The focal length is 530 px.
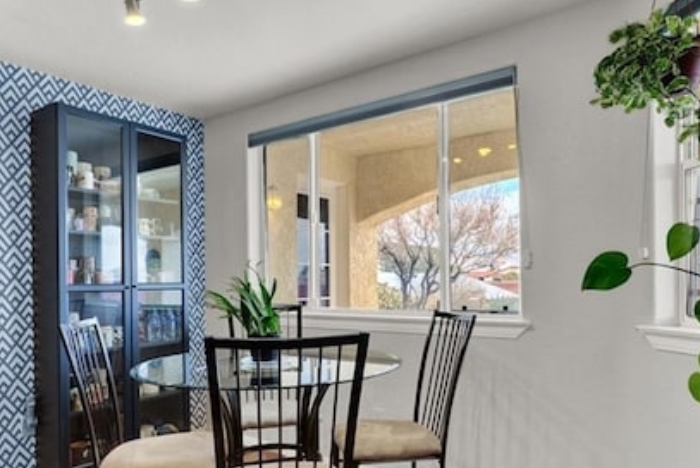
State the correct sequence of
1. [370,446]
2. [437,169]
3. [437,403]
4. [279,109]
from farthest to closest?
1. [279,109]
2. [437,169]
3. [437,403]
4. [370,446]

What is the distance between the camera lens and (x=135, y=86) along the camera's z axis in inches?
132

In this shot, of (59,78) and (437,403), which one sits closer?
(437,403)

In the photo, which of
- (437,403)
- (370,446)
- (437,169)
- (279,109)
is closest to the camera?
(370,446)

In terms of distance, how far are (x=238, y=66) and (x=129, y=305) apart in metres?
1.55

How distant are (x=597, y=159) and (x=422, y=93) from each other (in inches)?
38.6

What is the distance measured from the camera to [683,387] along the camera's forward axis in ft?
6.18

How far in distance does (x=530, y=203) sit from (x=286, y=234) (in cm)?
172

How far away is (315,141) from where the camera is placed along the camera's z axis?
3.53 meters

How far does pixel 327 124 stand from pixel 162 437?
204cm

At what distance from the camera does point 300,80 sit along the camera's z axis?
3268mm

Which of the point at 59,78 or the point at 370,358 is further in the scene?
the point at 59,78

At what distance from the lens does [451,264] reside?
2.84 meters

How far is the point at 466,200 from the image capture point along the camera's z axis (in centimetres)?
282

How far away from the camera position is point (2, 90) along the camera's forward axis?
9.69 ft

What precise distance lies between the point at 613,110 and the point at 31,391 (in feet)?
10.8

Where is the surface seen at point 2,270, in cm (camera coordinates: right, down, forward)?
(-190, 21, 285)

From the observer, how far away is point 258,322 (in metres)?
2.25

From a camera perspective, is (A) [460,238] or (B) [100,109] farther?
(B) [100,109]

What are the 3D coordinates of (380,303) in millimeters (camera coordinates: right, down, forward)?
(186, 425, 3144)

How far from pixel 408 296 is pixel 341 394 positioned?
757mm

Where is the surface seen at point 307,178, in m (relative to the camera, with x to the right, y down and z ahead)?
(-0.29, -0.36, 3.54)

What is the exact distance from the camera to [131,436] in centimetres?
304
